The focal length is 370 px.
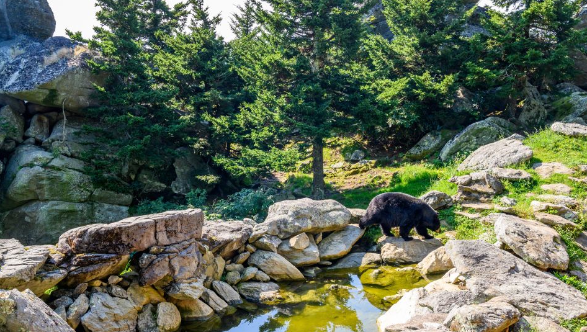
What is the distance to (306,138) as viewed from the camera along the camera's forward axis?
50.7 ft

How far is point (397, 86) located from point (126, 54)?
11629 millimetres

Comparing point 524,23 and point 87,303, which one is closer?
point 87,303

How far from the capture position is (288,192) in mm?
15779

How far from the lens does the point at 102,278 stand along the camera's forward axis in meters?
7.37

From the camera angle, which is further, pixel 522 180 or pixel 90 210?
pixel 90 210

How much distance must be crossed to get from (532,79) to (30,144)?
2276cm

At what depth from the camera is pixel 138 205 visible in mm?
15923

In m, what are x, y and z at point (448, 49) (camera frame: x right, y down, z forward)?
(7.43, -5.53, 17.57)

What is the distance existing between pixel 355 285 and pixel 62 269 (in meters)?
6.26

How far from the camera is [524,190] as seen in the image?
10.8 m

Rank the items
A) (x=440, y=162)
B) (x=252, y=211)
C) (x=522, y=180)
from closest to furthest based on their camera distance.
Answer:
1. (x=522, y=180)
2. (x=252, y=211)
3. (x=440, y=162)

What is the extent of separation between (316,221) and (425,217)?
302cm

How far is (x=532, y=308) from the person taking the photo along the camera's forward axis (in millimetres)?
5704

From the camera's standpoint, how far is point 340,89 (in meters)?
16.1

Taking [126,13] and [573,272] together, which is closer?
[573,272]

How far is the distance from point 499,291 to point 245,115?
1178cm

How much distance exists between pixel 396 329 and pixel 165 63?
1521 centimetres

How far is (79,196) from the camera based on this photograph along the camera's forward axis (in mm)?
14695

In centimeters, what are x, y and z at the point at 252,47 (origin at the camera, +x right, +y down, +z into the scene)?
(-191, -560, 1762)

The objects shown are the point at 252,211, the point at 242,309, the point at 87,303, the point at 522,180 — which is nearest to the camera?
the point at 87,303

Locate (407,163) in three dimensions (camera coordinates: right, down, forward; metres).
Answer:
(5.37, -0.11, 17.13)

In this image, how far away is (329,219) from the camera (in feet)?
35.2
